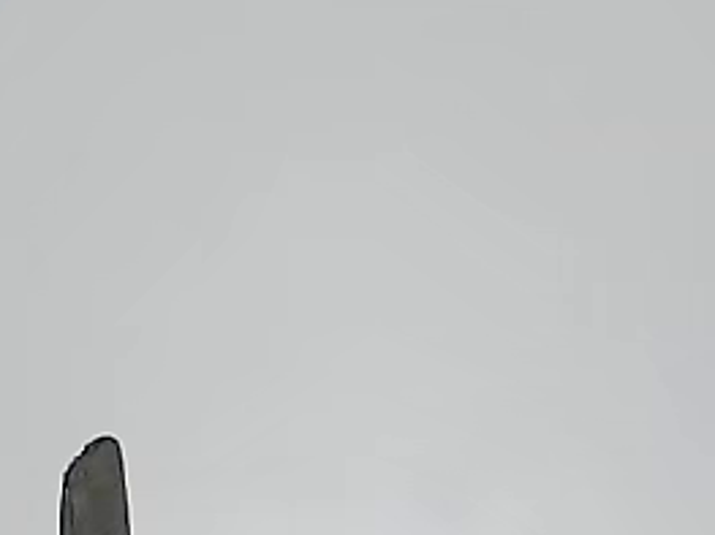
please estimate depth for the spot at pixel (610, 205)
It's about 314 millimetres away.
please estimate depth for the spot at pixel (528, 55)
It's about 328 millimetres away.
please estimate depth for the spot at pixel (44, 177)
It's about 319 millimetres away.
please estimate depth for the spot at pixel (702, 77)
It's about 325 millimetres away.
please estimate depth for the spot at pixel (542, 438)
It's about 295 millimetres away.
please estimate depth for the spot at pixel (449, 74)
It's about 326 millimetres away.
